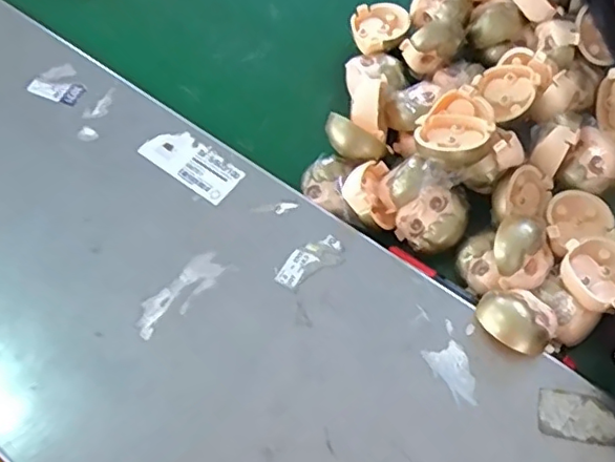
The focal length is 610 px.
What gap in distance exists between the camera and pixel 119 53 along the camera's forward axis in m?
0.556

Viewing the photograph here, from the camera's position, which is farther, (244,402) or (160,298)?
(160,298)

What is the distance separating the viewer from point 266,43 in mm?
535

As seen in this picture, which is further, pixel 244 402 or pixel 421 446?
pixel 244 402

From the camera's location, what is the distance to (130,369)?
395 mm

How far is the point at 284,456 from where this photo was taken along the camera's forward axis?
1.157ft

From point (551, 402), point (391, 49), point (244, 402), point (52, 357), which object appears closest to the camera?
point (551, 402)

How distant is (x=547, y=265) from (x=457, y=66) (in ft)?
0.591

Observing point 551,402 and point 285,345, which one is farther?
point 285,345

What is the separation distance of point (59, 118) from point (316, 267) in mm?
236

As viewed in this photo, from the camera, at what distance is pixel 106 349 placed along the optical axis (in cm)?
40.5

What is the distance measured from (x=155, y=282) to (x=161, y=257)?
18 millimetres

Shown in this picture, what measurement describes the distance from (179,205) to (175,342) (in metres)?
0.101

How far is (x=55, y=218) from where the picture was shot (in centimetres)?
45.5

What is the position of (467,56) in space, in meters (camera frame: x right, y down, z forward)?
(0.130, -0.140, 0.482)

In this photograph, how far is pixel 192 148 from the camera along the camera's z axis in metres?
0.461

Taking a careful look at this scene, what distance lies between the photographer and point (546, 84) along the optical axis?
0.422 meters

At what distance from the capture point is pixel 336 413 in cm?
35.5

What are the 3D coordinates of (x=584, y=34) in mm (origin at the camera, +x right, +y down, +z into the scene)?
(208, -147, 438)

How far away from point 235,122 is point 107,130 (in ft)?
0.310

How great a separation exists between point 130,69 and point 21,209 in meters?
0.148

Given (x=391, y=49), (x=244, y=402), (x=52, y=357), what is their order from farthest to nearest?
1. (x=391, y=49)
2. (x=52, y=357)
3. (x=244, y=402)

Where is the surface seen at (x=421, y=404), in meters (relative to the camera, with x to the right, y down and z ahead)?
(0.067, 0.102, 0.344)
